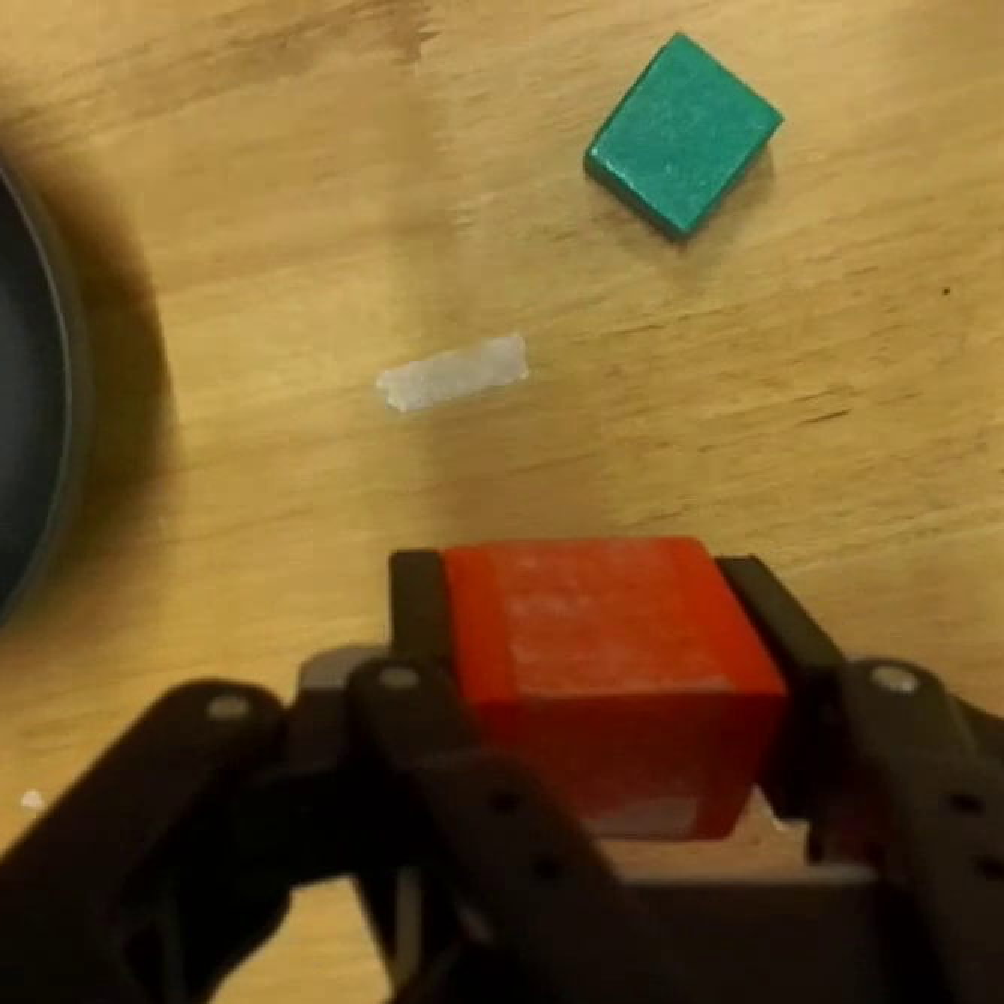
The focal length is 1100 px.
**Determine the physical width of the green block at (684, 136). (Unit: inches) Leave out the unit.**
1.3

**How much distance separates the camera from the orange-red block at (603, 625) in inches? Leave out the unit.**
5.5

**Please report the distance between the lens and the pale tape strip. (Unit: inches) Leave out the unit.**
11.7

